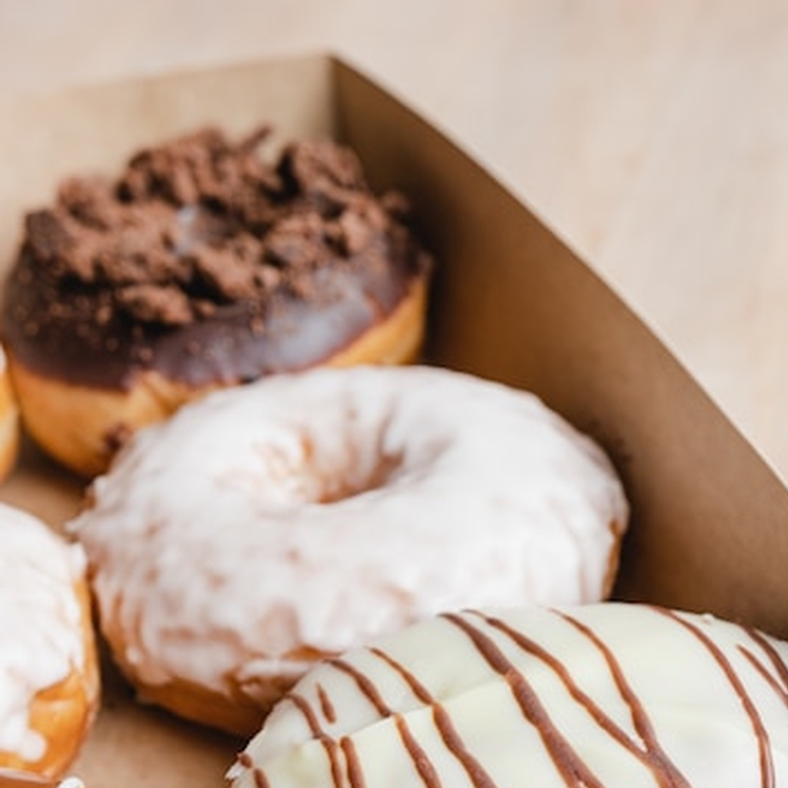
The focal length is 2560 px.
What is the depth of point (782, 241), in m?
0.624
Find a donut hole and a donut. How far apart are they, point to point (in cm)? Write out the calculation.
Donut hole: pixel (321, 468), depth ≈ 51.7 cm
Donut: pixel (513, 780), depth ≈ 41.3 cm
Gap across the image ≈ 7.0 cm
Depth gap = 51.7 - 41.3 = 10.4 cm
Distance = √(gap across the image² + depth gap²) = √(7.0² + 10.4²) = 12.5 cm
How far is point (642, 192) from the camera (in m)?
0.650
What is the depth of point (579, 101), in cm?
69.2
